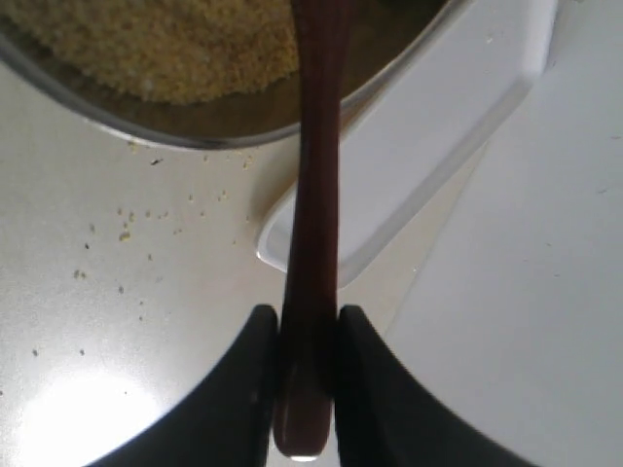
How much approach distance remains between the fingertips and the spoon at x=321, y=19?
0.9 cm
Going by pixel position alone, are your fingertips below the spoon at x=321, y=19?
yes
